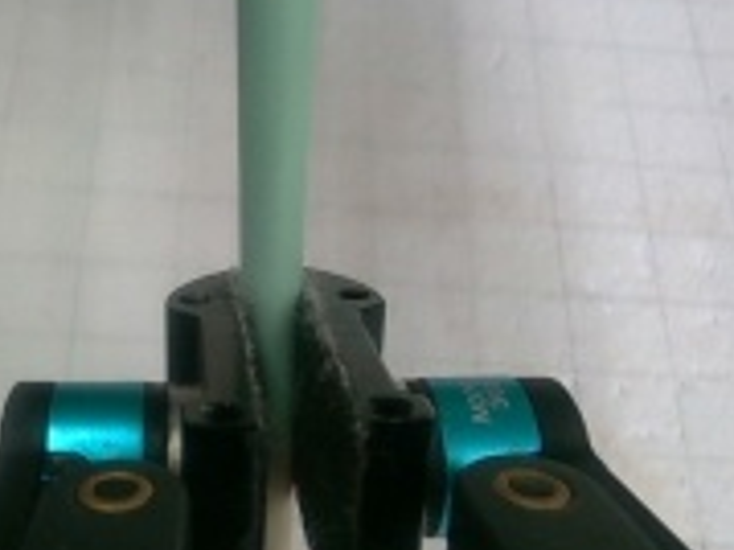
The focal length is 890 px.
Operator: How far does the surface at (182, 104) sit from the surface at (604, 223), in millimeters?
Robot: about 113 mm
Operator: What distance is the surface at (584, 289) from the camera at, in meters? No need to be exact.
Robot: about 0.24 m
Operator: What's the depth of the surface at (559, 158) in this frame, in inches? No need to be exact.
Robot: about 10 in
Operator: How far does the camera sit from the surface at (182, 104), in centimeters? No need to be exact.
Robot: about 24 cm
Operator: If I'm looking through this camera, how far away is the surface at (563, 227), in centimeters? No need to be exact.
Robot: about 24 cm
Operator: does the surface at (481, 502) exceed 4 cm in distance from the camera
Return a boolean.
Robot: true
